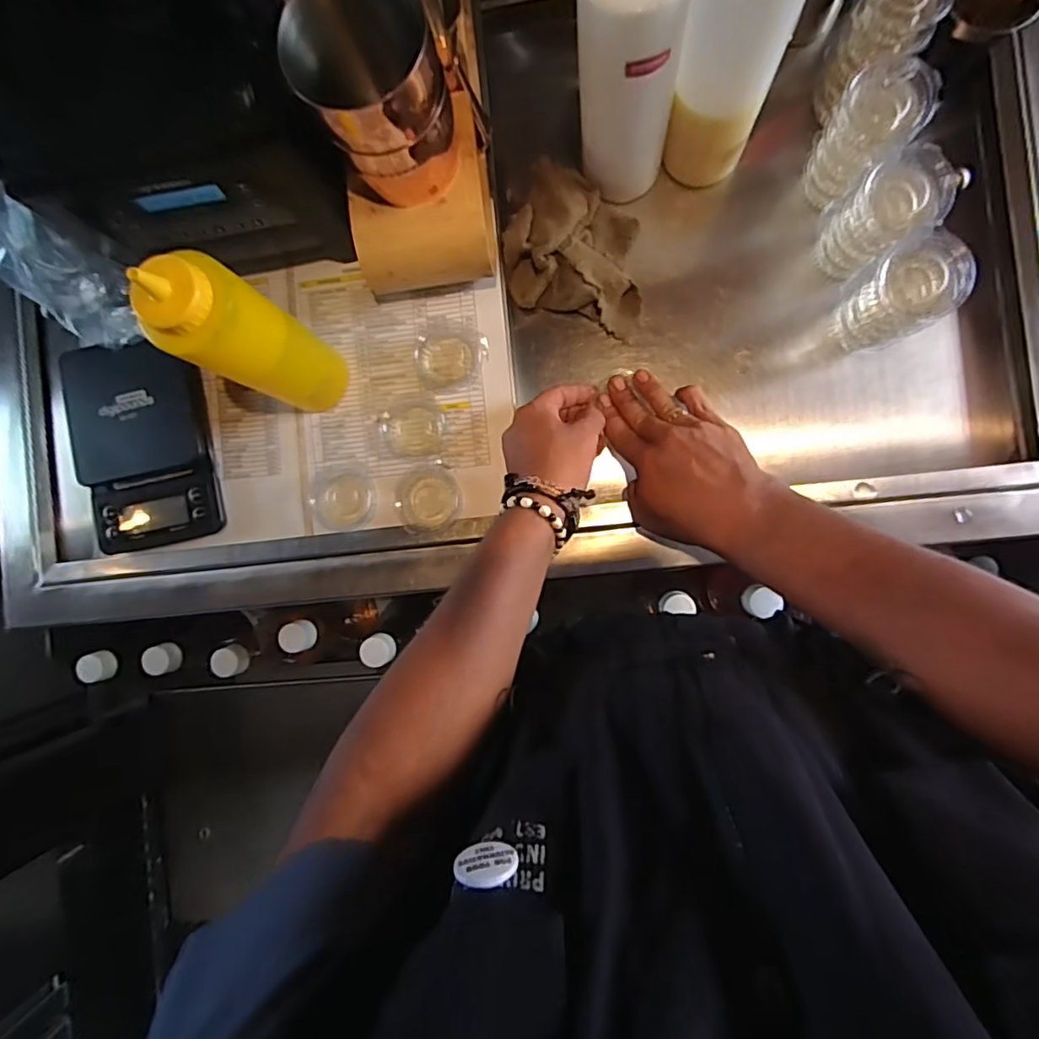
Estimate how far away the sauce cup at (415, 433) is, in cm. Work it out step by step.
Endpoints: (378, 428), (445, 428)
Actual span ≈ 5.9 cm
Apparent span = 445 - 378 = 67 px
Focal length ≈ 580 px
Depth = focal length × actual span / apparent span = 580 × 5.9 / 67 = 51.1 cm
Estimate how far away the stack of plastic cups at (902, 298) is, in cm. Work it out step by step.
Endpoints: (828, 336), (972, 255)
Actual span ≈ 12.7 cm
Apparent span = √((972 - 828)² + (336 - 255)²) = 165 px
Depth = focal length × actual span / apparent span = 580 × 12.7 / 165 = 44.6 cm
